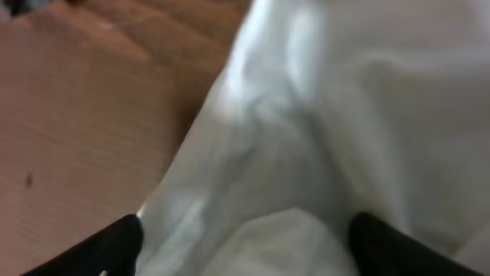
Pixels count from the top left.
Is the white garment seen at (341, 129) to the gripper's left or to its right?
Relative to the end effector, the white garment seen at (341, 129) falls on the right.
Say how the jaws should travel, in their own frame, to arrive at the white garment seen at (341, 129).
The fingertips will meet the white garment seen at (341, 129) after a gripper-frame move of 3.7 centimeters right, 3.4 centimeters up and 1.6 centimeters forward.
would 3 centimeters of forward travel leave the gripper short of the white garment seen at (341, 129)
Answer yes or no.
No.
